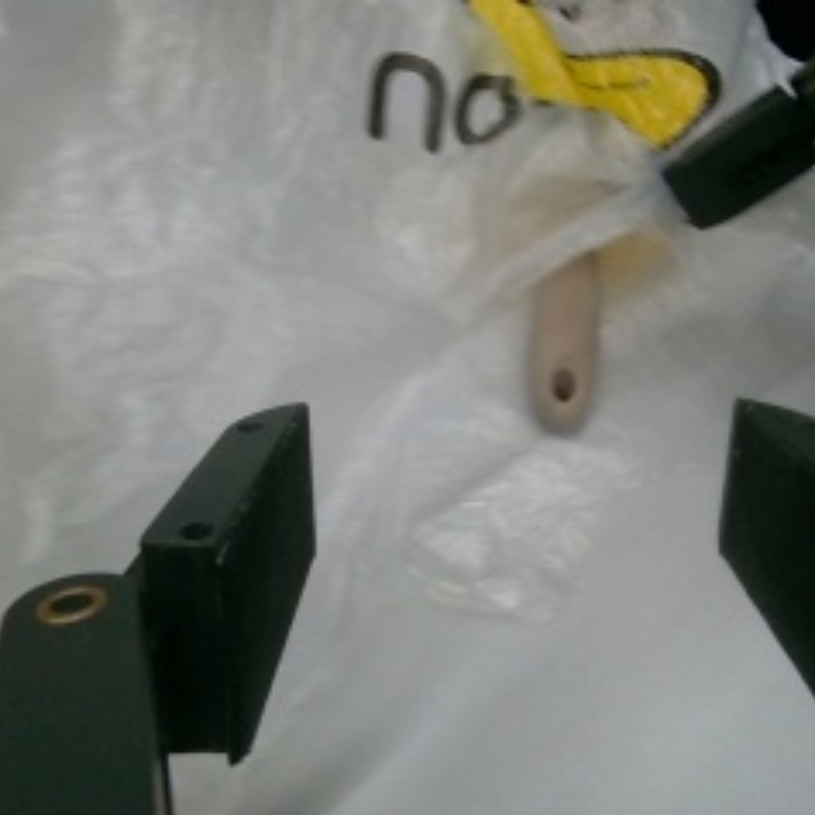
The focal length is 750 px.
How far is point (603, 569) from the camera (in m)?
0.20
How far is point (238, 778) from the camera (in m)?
0.16
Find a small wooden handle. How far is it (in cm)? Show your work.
Position in the image: (562, 349)
Endpoints: (531, 339), (600, 344)
Size in the image = sqrt((600 - 531)**2 + (344 - 339)**2) = 69 px
Physical size ~ 2.3 cm
Distance = focal length * physical size / size in the image = 750 * 2.3 / 69 = 25.0 cm
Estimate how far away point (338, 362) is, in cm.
24.9
